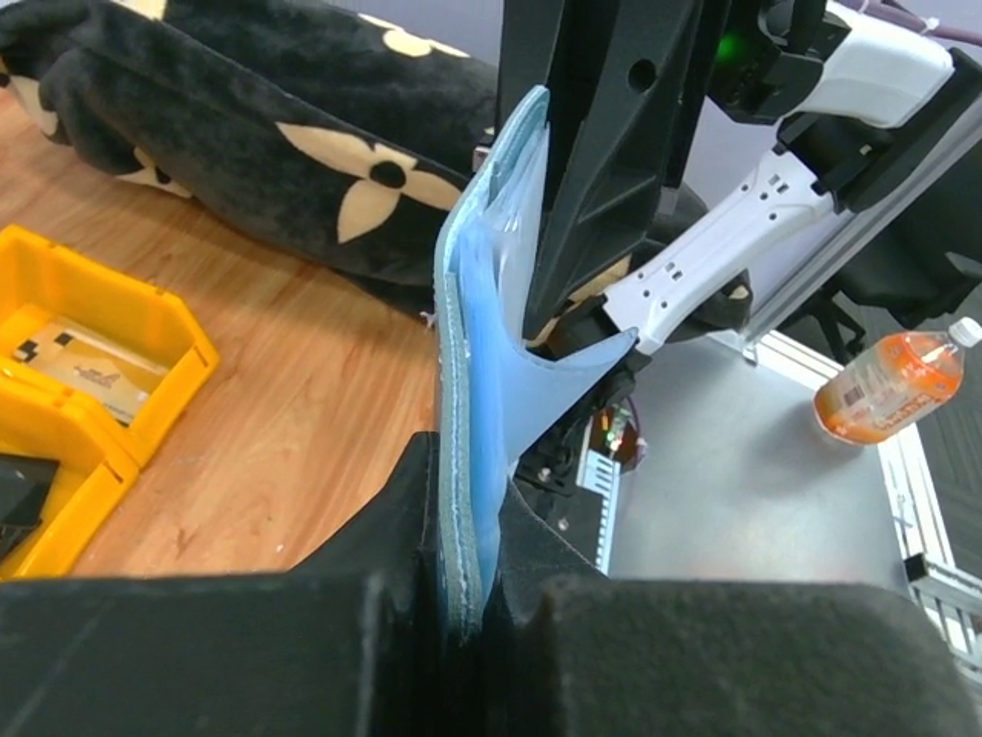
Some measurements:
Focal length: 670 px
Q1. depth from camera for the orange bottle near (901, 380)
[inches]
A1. Roughly 30.5 inches from the viewpoint.

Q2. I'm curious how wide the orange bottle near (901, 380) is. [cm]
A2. Just about 10.5 centimetres.

